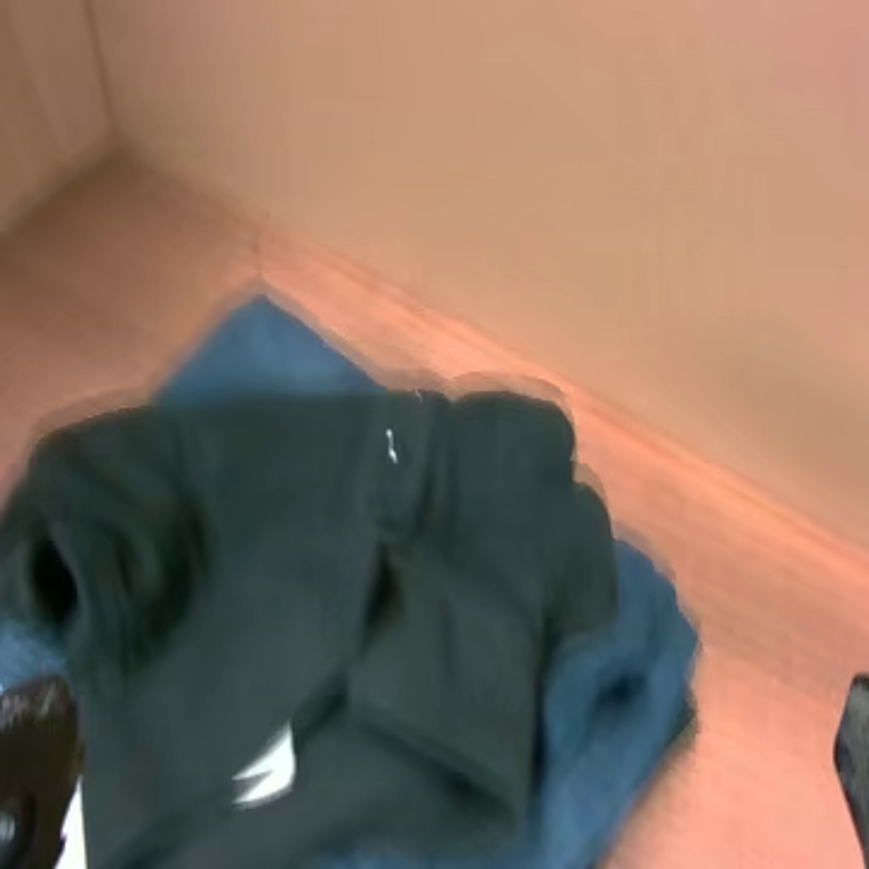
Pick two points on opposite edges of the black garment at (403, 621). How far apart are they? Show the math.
True size ≈ 21.0 cm
Edges: (65, 649), (611, 604)
Apparent size = √((611 − 65)² + (649 − 604)²) = 548 px
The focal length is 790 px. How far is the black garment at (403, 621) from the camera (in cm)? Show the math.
Distance from the camera = focal length × true size ÷ apparent size = 790 × 21.0 ÷ 548 = 30.3 cm
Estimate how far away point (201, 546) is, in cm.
31.8
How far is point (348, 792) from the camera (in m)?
0.27
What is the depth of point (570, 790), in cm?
31.0
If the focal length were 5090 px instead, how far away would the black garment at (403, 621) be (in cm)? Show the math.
Distance from the camera = focal length × true size ÷ apparent size = 5090 × 21.0 ÷ 548 = 195.1 cm
